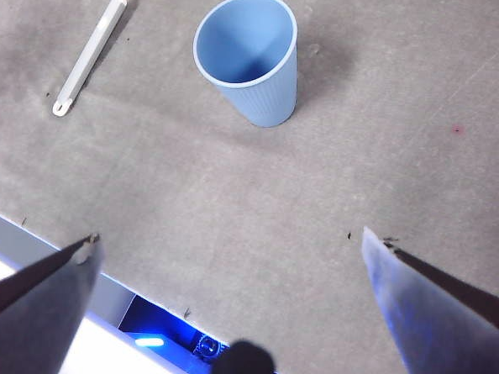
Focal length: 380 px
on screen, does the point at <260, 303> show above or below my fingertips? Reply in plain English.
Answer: In the image, the point at <260, 303> is below the fingertips.
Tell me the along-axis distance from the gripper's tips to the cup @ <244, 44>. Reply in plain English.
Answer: Moving straight along its axis, the tool tip reaches the level of the cup @ <244, 44> after 25.6 cm.
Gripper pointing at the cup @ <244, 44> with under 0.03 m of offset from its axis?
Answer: No.
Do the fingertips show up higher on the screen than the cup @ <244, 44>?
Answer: No.
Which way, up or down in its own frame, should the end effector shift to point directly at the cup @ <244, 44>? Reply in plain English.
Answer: In the gripper frame, the vertical direction toward the cup @ <244, 44> is up.
